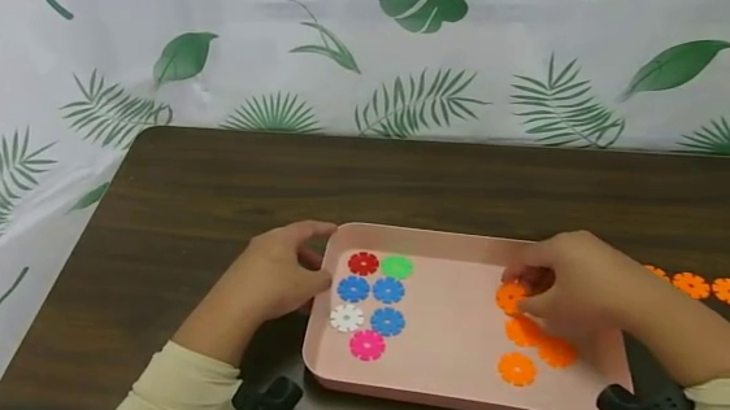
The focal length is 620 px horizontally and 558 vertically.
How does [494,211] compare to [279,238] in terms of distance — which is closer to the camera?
[279,238]

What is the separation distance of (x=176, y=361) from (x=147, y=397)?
0.112 feet

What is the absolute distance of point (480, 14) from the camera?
707 millimetres

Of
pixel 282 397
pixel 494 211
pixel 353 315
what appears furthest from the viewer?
pixel 494 211

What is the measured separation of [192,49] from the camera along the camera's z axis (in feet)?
2.454

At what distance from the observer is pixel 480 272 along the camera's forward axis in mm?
674

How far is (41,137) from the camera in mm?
708

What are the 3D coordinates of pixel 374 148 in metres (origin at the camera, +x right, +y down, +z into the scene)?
(0.011, -0.086, 0.840)

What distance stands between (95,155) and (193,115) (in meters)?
0.141

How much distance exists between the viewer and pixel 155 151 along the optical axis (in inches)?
31.27

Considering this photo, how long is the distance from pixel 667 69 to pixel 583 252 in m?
0.336

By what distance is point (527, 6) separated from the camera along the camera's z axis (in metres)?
0.700

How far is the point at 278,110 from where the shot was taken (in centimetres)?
81.2

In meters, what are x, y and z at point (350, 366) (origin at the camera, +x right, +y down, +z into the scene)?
(-0.015, 0.163, 0.586)

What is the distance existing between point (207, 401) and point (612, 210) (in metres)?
0.508

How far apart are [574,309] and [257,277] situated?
0.275m

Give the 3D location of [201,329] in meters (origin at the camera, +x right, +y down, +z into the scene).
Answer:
(-0.130, 0.109, 0.491)

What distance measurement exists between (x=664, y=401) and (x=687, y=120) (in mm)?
460

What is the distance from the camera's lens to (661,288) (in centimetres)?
52.8

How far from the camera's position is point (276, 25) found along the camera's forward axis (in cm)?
73.5

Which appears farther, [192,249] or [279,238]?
[192,249]

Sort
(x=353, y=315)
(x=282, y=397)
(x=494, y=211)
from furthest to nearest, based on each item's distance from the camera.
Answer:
(x=494, y=211) → (x=353, y=315) → (x=282, y=397)
